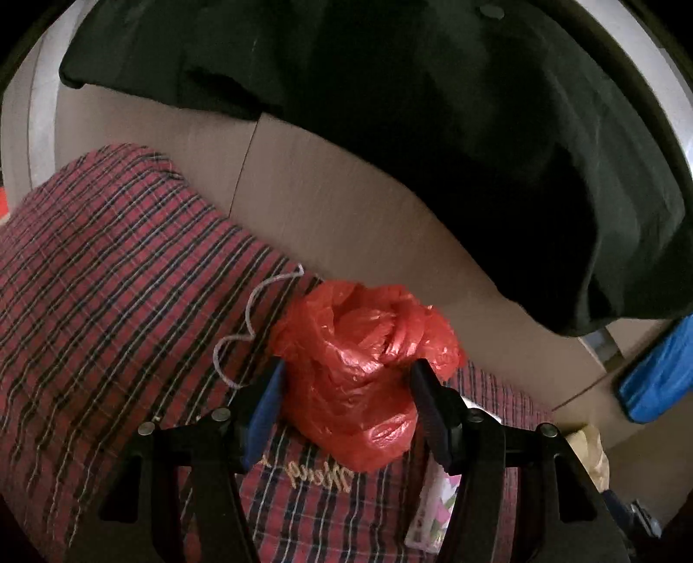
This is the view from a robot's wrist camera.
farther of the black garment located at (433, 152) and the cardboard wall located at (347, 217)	cardboard wall
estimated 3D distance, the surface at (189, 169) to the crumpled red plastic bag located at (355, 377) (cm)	21.7
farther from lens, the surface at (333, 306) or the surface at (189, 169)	surface at (189, 169)
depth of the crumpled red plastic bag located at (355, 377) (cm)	9.9
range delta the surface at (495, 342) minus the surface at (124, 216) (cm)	7.5
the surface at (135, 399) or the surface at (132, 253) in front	surface at (135, 399)
